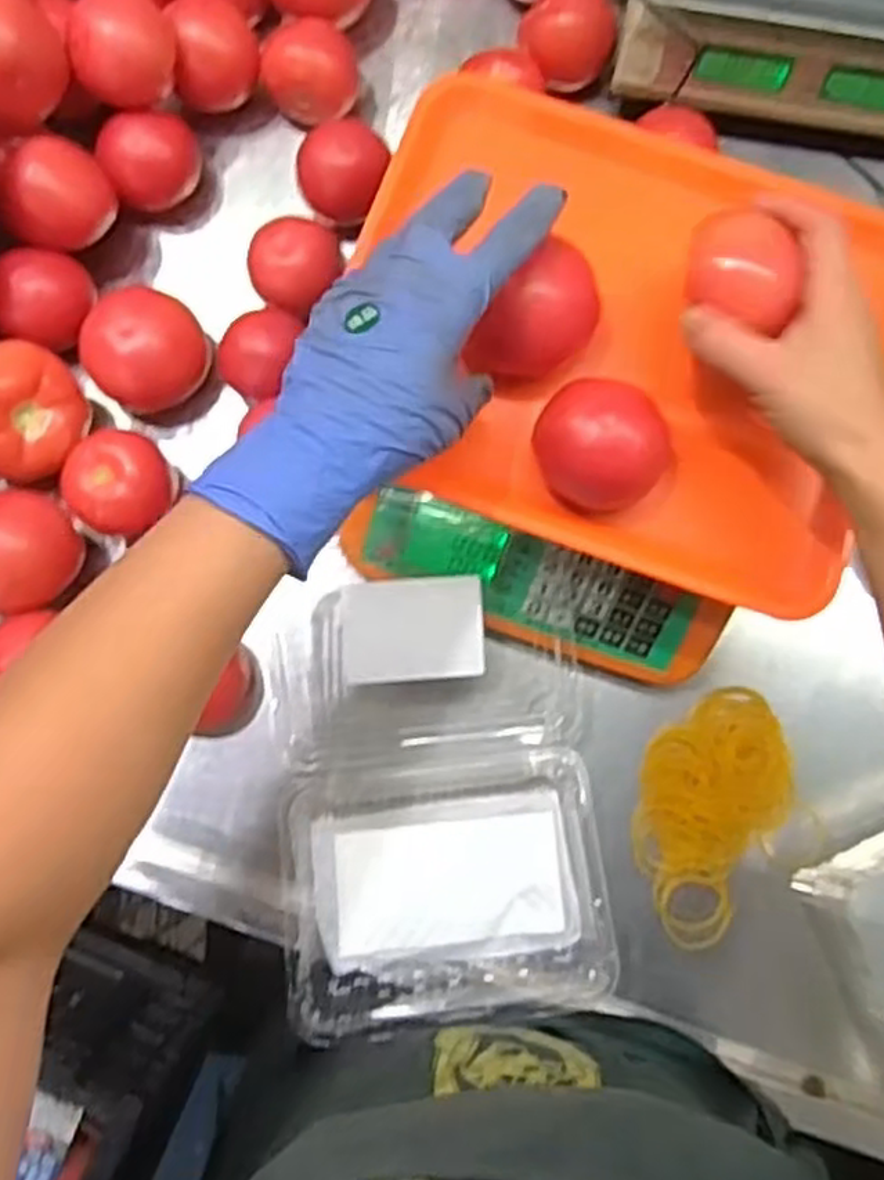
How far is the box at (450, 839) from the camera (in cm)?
54.9
